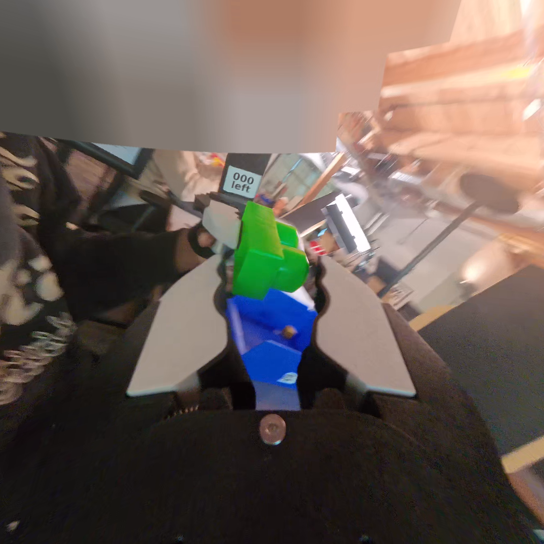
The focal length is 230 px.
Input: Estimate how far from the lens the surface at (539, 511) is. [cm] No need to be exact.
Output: 102
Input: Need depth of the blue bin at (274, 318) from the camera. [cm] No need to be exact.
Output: 62
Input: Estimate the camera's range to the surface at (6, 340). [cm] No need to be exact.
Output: 22
